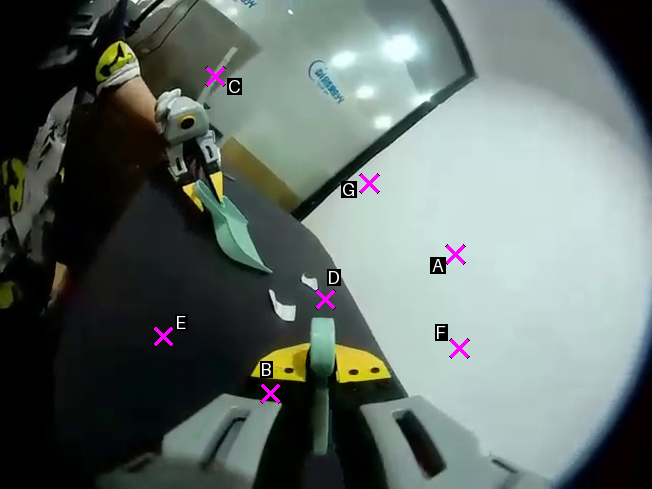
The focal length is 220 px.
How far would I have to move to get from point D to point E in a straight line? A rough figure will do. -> My estimate is 42 centimeters.
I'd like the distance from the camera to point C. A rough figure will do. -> The camera is 61 centimeters from point C.
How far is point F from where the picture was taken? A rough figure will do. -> Somewhere near 46 centimeters.
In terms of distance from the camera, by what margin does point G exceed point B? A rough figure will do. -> 93 centimeters more distance.
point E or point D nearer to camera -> Closer: point E
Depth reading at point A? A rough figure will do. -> The depth is 59 centimeters.
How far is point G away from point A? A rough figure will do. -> Approximately 55 centimeters.
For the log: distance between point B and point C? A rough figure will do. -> Close to 103 centimeters.
